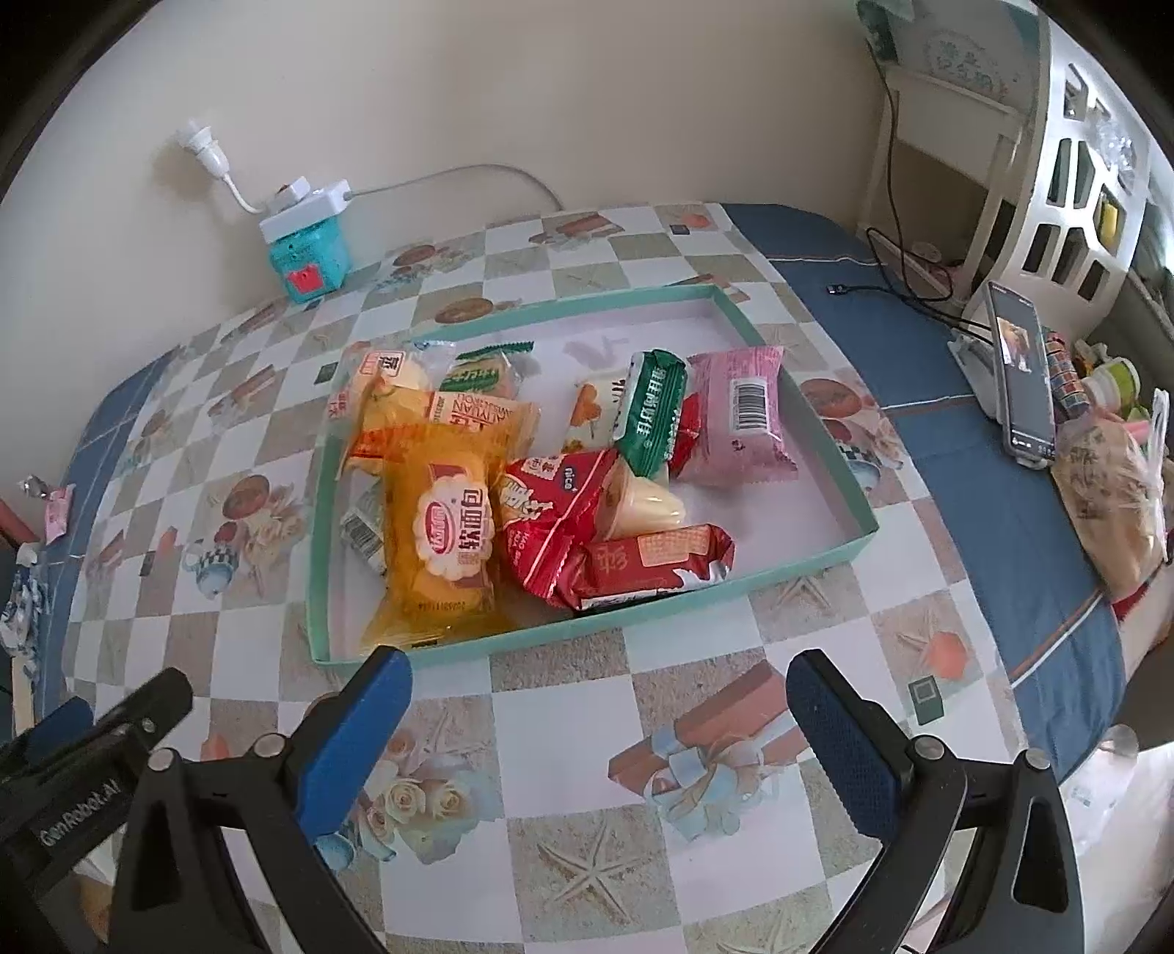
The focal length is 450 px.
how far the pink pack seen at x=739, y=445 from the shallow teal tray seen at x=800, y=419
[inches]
2.6 in
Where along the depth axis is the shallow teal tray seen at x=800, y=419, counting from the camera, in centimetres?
25.3 cm
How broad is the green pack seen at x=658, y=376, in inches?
0.9 in
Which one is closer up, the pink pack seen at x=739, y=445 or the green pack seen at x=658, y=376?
the green pack
